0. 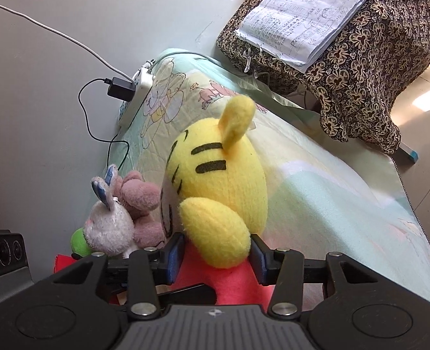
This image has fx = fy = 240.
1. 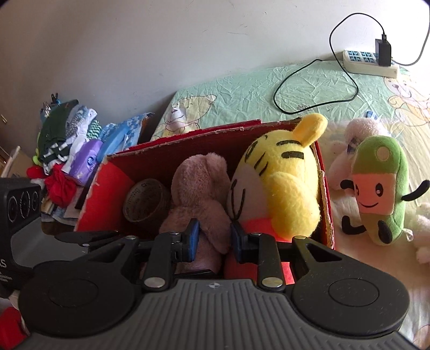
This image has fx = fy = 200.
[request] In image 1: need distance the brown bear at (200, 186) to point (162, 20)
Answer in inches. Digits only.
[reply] 21.3
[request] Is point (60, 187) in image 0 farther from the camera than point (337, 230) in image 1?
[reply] Yes
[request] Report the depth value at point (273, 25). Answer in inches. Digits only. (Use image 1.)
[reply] 16.4
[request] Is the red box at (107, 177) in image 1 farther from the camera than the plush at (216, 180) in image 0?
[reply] Yes
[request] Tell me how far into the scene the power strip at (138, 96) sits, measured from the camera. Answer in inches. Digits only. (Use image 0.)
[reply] 22.9
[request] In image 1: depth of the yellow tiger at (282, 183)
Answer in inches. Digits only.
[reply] 4.7
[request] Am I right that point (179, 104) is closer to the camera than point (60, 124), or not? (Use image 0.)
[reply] Yes
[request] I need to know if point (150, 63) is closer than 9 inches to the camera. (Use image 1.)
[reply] No
